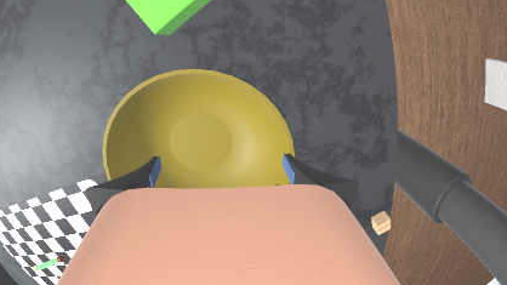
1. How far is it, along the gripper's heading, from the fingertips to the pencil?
9.9 centimeters
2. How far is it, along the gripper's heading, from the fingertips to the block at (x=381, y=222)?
8.6 centimeters
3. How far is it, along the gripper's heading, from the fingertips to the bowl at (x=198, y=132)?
9.9 centimeters
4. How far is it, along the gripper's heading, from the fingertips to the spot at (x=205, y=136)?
9.9 centimeters
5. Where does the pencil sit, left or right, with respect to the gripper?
left
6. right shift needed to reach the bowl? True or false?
false
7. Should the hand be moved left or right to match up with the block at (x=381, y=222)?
right
